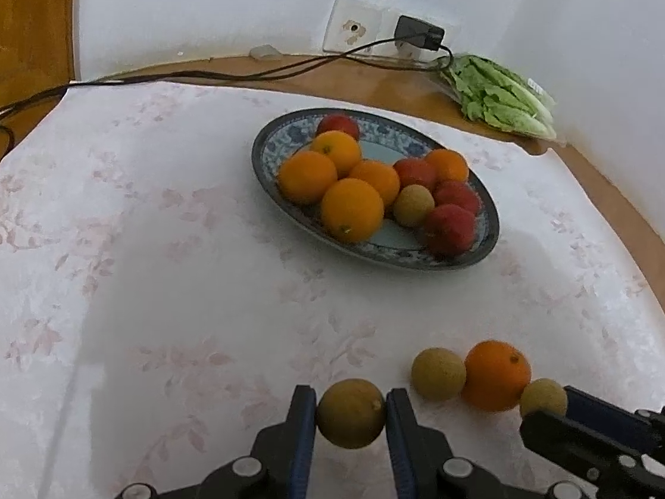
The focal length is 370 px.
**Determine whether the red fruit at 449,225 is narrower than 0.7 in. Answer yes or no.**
no

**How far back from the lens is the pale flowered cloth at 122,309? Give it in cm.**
about 14.4 cm

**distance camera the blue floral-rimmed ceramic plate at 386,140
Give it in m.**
about 0.283 m

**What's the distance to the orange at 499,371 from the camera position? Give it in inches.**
about 6.0 in

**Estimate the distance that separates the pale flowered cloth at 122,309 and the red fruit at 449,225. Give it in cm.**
about 17.4 cm

